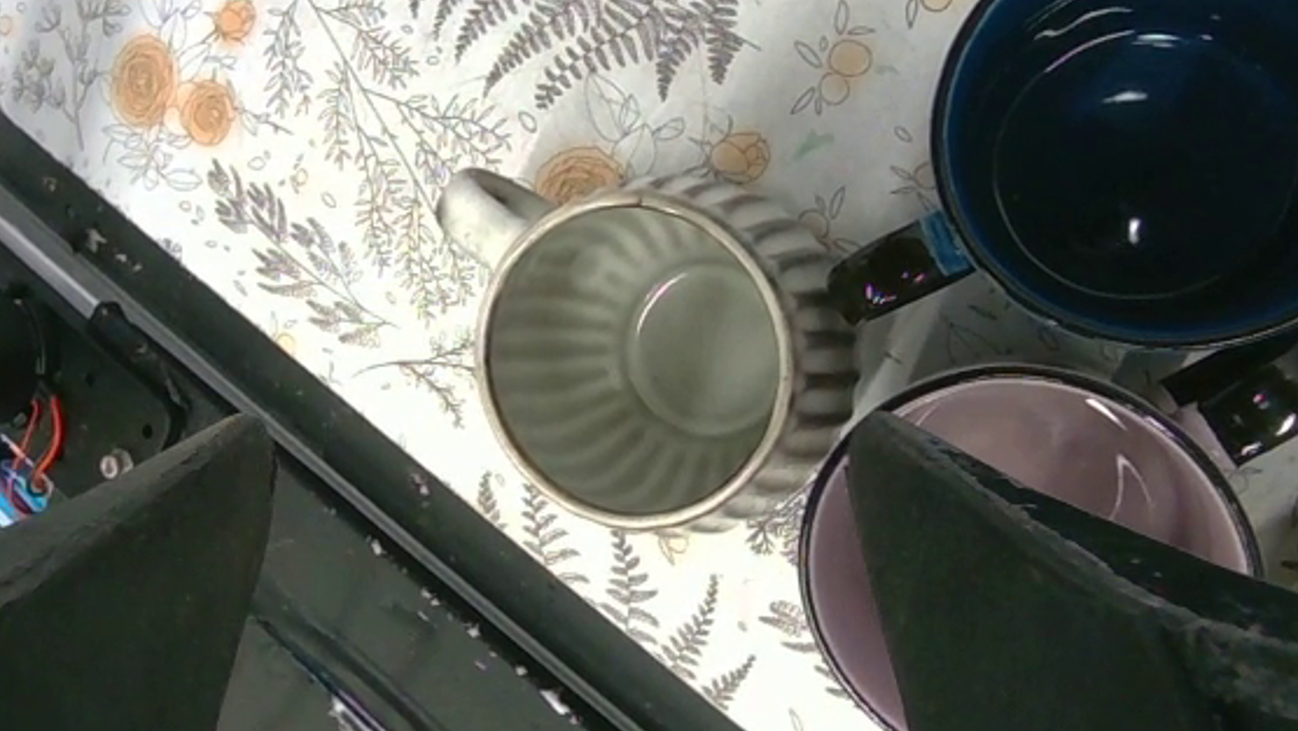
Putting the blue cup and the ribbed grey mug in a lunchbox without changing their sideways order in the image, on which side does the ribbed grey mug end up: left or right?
left

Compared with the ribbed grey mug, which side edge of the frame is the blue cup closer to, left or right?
right

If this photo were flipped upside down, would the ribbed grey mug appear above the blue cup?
yes

